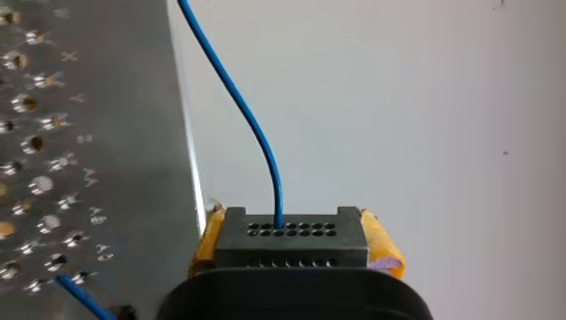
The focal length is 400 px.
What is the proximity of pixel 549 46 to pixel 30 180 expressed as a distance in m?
0.34

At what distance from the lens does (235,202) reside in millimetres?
239

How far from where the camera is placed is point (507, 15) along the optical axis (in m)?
0.28

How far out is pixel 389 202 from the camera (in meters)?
0.27

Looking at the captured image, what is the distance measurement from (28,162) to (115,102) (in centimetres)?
4.9

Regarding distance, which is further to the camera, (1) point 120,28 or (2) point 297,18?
(2) point 297,18

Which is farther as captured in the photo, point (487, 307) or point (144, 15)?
point (487, 307)

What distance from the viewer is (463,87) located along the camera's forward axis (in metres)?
0.28

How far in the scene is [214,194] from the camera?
234 mm

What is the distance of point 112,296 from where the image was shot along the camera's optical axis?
0.21 m

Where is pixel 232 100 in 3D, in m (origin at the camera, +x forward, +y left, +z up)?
(0.230, 0.030, 0.040)

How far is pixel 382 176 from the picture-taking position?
0.877 ft

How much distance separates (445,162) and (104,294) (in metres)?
0.23

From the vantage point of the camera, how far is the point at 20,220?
0.20 meters

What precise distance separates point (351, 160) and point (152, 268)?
135 millimetres

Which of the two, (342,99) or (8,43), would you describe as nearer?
(8,43)

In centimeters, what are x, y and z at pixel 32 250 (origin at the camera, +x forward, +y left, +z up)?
(19.8, 12.4, -3.9)
